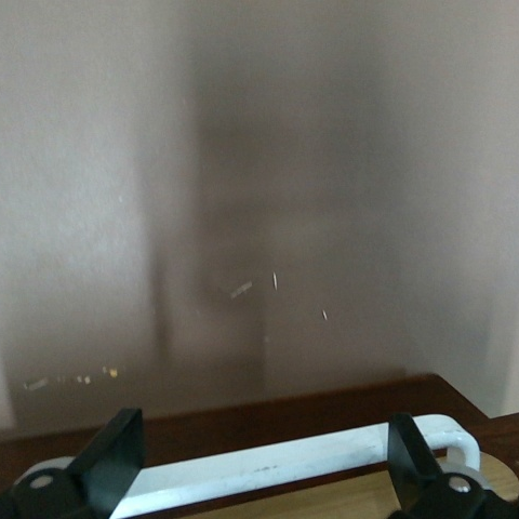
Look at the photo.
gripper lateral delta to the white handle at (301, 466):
14 mm right.
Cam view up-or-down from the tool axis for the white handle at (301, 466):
Down.
